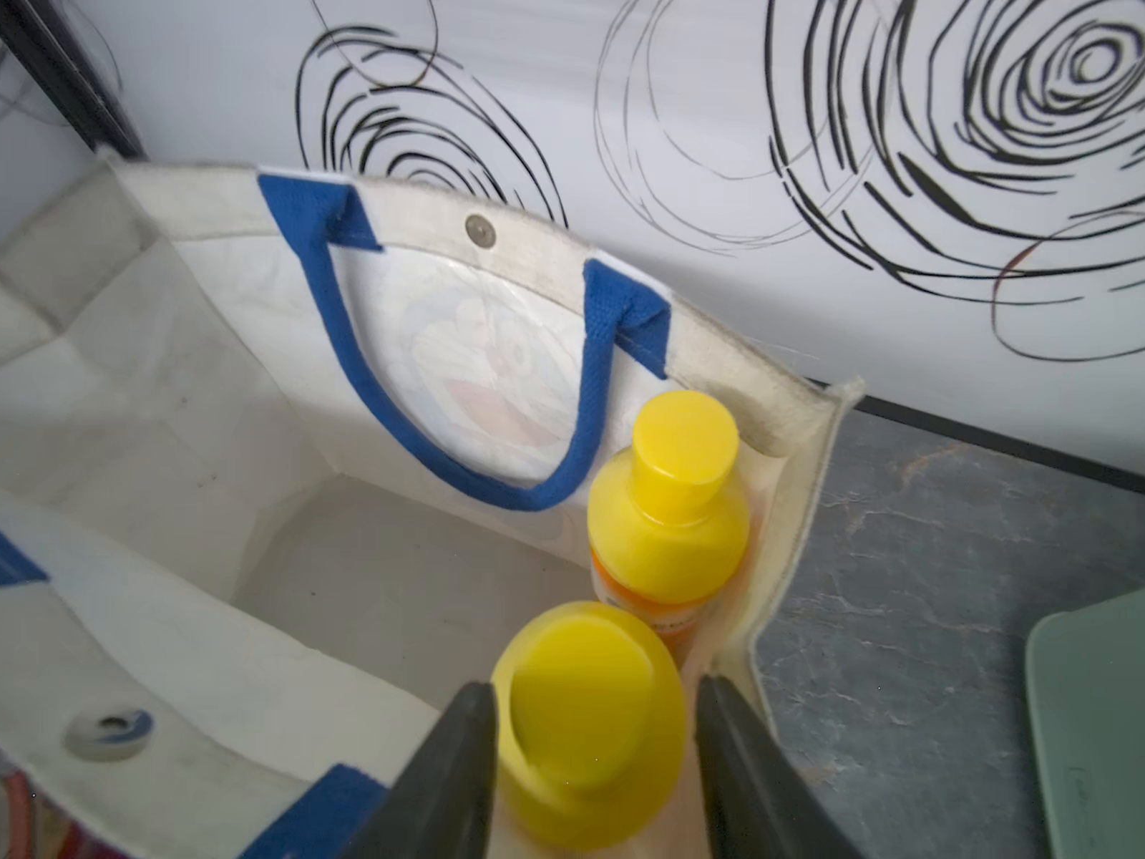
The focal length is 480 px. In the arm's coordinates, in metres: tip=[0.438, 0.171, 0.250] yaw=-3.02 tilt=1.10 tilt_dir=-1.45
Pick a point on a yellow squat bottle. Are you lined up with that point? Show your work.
Yellow squat bottle: at (668, 499)
Spot straight below the gripper: (598, 701)
Gap right in the picture ≈ 0.018 m
Gap up in the picture ≈ 0.047 m
Picture right, in the arm's axes = (cos(yaw), sin(yaw)) = (cos(-3.02), sin(-3.02)) = (-0.993, -0.121)
Picture up, in the arm's axes = (-sin(yaw), cos(yaw)) = (0.121, -0.993)
Move = gap right * picture right + gap up * picture up = 0.018 * (-0.993, -0.121) + 0.047 * (0.121, -0.993) = (-0.012, -0.049) m
Goal = tip + move = (0.438, 0.171) + (-0.012, -0.049) = (0.426, 0.122) m
Length of the move = sqrt((-0.012)^2 + (-0.049)^2) = 0.050 m
Lined up (within 0.02 m)? 0.050 >= 0.02, so no
